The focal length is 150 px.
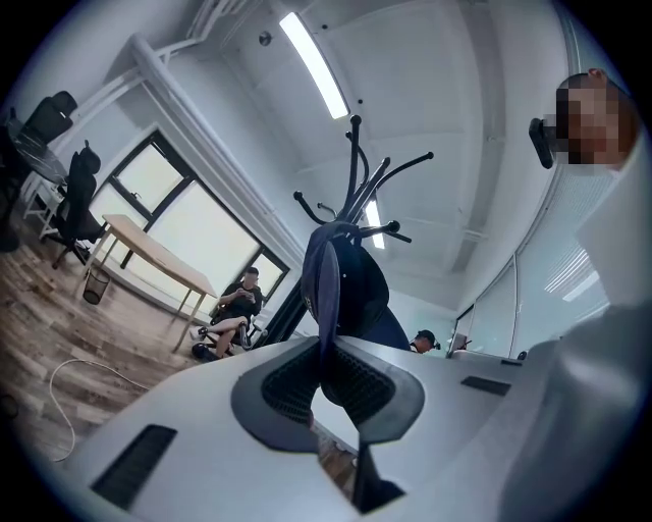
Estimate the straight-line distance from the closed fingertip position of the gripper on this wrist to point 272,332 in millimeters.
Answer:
177

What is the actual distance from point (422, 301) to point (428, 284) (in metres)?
0.412

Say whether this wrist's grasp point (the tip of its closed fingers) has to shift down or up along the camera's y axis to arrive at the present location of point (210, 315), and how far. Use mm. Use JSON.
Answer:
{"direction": "down", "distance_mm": 906}

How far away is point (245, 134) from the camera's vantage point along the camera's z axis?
1767 millimetres

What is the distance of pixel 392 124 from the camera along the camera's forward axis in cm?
148.0

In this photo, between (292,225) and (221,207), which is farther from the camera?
(292,225)

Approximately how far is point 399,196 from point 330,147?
1388 mm

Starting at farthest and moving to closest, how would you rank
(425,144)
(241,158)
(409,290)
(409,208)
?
1. (409,290)
2. (409,208)
3. (241,158)
4. (425,144)

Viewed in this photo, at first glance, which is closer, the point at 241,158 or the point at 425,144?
the point at 425,144

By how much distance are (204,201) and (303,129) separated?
1945 mm

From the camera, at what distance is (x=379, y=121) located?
1524mm

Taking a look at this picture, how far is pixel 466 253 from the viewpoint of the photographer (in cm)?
237.7

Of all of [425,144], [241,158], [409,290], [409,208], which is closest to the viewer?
[425,144]

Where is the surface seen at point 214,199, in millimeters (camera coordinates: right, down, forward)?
(-1751, -983, 2063)

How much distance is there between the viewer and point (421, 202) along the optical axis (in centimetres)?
219.3

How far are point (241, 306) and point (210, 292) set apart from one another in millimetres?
439

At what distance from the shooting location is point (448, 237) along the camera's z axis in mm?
2358

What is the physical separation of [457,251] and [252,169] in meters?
3.849

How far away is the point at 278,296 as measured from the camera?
320.2 centimetres

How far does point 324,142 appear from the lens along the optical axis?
6.762ft

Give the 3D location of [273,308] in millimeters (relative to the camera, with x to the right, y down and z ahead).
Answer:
(-1058, 1010, 3072)

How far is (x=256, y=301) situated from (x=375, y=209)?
209.9 centimetres

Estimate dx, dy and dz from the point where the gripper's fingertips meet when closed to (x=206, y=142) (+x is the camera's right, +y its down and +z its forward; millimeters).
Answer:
(-1334, -1392, 1107)

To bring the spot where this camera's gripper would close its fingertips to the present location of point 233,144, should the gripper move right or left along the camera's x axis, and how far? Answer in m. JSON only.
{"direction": "left", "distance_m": 1.304}

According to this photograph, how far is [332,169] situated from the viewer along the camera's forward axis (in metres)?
2.392

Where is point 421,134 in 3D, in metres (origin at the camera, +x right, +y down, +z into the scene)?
(1.206, -1.568, 1.388)
